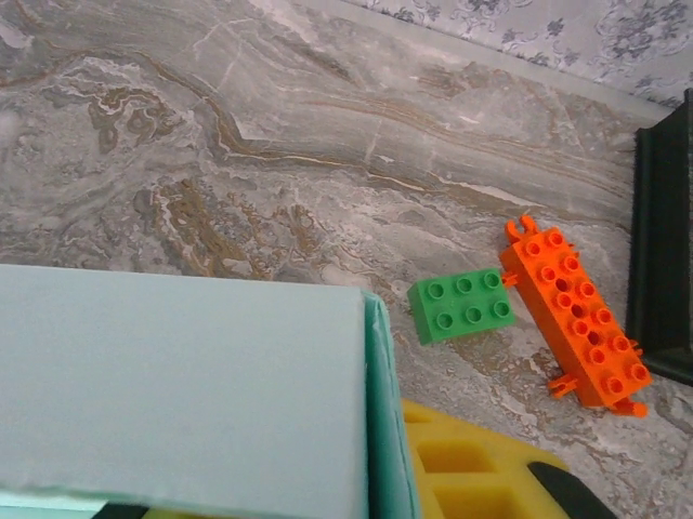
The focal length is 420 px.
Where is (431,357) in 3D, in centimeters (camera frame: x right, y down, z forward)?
(4.5, 5.3, 22.8)

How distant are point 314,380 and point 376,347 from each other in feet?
0.06

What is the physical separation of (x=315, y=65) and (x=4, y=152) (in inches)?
7.61

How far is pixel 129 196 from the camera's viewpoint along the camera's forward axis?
236 millimetres

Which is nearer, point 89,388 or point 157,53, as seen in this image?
point 89,388

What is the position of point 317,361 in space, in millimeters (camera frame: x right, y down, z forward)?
(-5, 18, 75)

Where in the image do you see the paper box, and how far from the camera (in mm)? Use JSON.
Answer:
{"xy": [184, 389], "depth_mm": 70}

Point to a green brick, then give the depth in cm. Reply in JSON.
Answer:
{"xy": [462, 305], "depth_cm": 22.0}

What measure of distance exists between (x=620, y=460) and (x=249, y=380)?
0.24m

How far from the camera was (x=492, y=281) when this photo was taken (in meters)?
0.23

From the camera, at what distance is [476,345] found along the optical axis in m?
0.23

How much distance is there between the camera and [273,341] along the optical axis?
7.8cm

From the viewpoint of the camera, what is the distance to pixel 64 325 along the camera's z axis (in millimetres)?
78

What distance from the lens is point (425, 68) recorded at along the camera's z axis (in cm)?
30.2

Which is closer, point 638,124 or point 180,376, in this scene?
point 180,376

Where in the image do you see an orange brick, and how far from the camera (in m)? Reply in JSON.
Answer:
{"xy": [574, 324], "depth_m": 0.221}

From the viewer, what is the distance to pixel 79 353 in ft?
0.24

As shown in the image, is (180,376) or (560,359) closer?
(180,376)

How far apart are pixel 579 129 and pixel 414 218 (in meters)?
0.15

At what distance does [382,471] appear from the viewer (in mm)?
72
